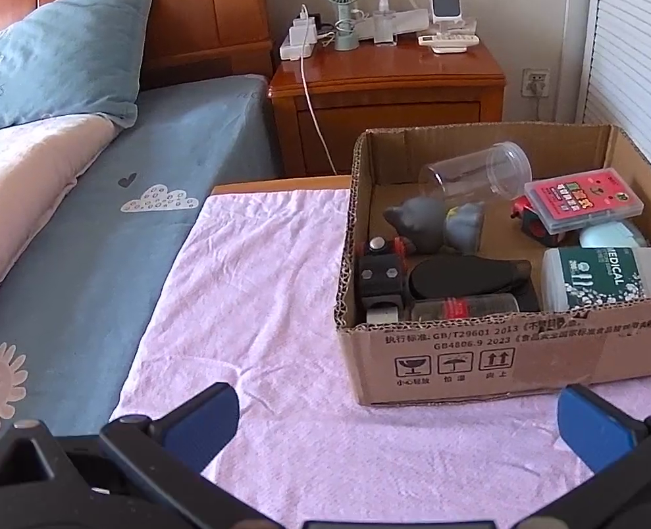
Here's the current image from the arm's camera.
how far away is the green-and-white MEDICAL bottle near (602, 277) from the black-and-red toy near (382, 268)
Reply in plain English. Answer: The black-and-red toy near (382, 268) and the green-and-white MEDICAL bottle near (602, 277) sit about 14.3cm from each other.
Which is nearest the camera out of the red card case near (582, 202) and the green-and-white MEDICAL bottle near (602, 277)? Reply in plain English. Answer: From the camera's viewpoint, the closer of the red card case near (582, 202) and the green-and-white MEDICAL bottle near (602, 277) is the green-and-white MEDICAL bottle.
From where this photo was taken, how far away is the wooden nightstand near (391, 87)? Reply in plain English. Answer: The wooden nightstand near (391, 87) has a depth from the camera of 90.5cm.
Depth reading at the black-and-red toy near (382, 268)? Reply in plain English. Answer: From where the picture was taken, the black-and-red toy near (382, 268) is about 30.3cm away.
